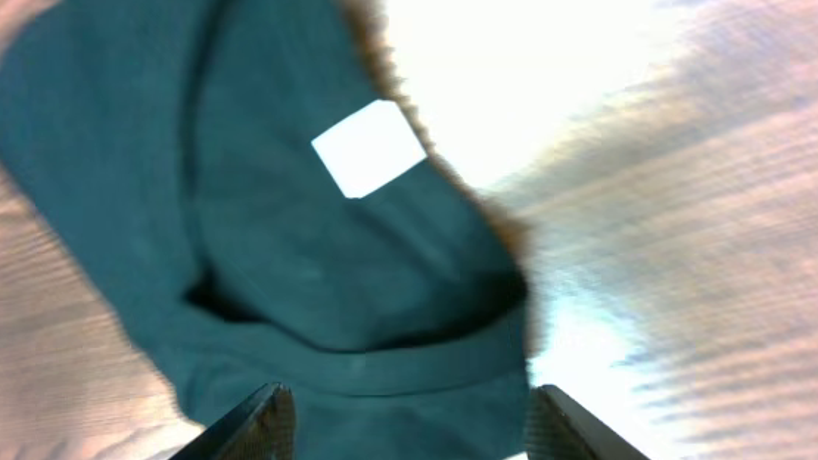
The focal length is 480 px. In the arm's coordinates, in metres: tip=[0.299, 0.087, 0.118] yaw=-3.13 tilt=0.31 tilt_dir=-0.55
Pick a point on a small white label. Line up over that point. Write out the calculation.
Small white label: at (369, 148)
Going straight down, the gripper lands at: (482, 245)
Gap right in the image ≈ -0.052 m
Gap up in the image ≈ 0.040 m
Image right, in the arm's axes = (cos(yaw), sin(yaw)) = (cos(-3.13), sin(-3.13)) = (-1.000, -0.012)
Image up, in the arm's axes = (-sin(yaw), cos(yaw)) = (0.012, -1.000)
Move = gap right * image right + gap up * image up = -0.052 * (-1.000, -0.012) + 0.040 * (0.012, -1.000) = (0.052, -0.039) m
New position = tip + move = (0.299, 0.087) + (0.052, -0.039) = (0.351, 0.048) m
Length of the move = sqrt(0.052^2 + (-0.039)^2) = 0.065 m
Lined up before moving (within 0.02 m)? 0.065 >= 0.02, so no
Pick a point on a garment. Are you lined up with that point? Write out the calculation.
Garment: at (174, 81)
Going straight down, the gripper lands at: (482, 245)
Gap right in the image ≈ -0.154 m
Gap up in the image ≈ 0.069 m
Image right, in the arm's axes = (cos(yaw), sin(yaw)) = (cos(-3.13), sin(-3.13)) = (-1.000, -0.012)
Image up, in the arm's axes = (-sin(yaw), cos(yaw)) = (0.012, -1.000)
Move = gap right * image right + gap up * image up = -0.154 * (-1.000, -0.012) + 0.069 * (0.012, -1.000) = (0.155, -0.067) m
New position = tip + move = (0.299, 0.087) + (0.155, -0.067) = (0.454, 0.020) m
Length of the move = sqrt(0.155^2 + (-0.067)^2) = 0.169 m
Lined up (within 0.02 m)? 0.169 >= 0.02, so no
